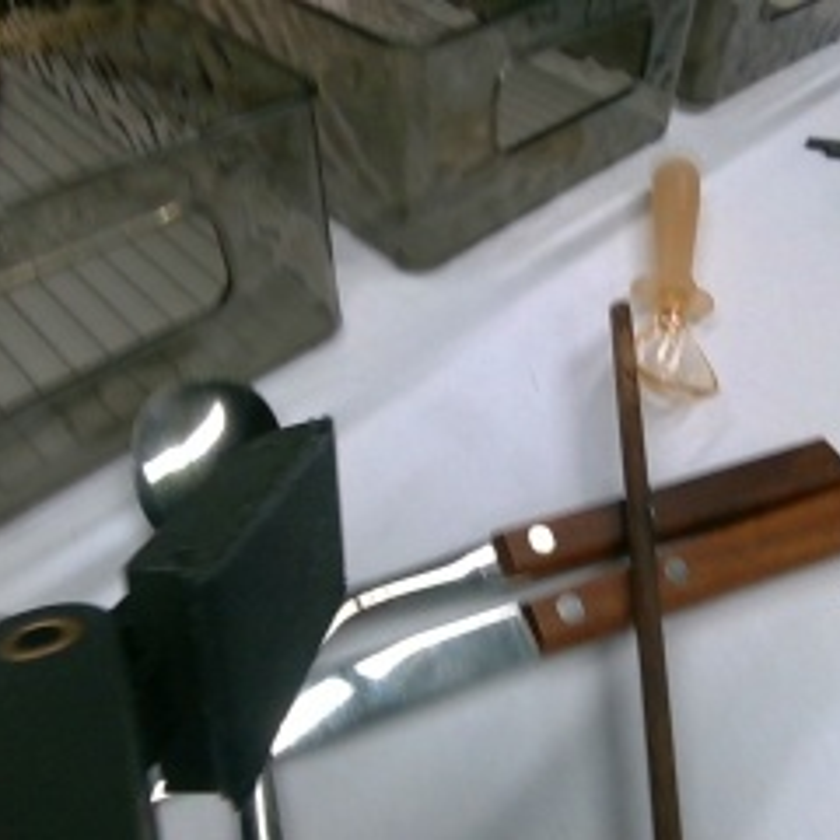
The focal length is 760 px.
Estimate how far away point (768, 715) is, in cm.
16.9
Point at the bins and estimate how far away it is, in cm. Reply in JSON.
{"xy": [54, 299], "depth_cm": 23.4}
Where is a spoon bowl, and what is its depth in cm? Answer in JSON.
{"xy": [197, 435], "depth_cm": 18.7}
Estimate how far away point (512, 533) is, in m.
0.182
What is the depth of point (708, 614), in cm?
18.4
